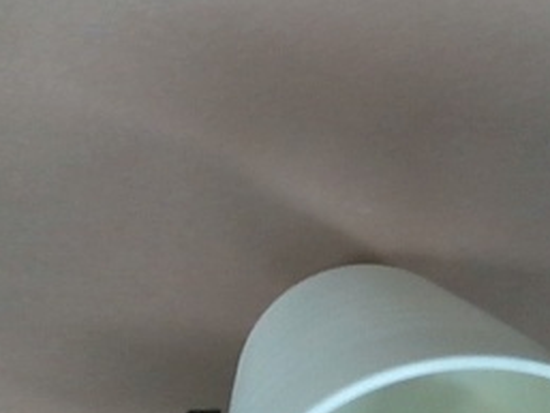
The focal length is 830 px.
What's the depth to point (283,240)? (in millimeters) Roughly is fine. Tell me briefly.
Close to 211 mm.
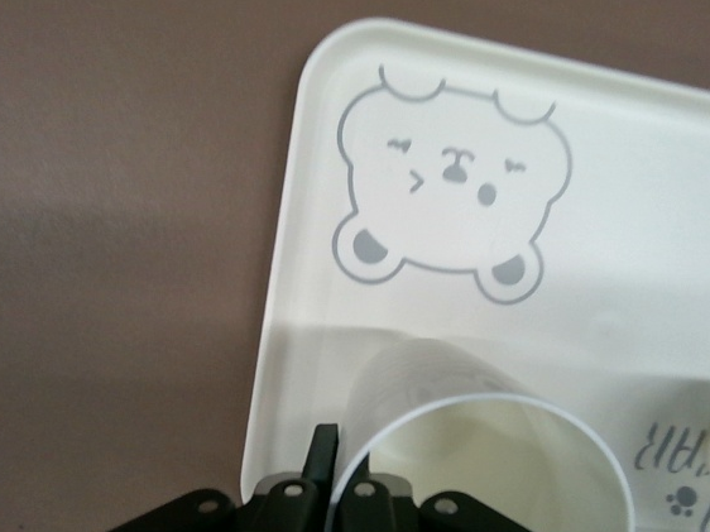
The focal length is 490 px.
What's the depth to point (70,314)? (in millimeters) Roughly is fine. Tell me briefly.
Close to 201 mm.
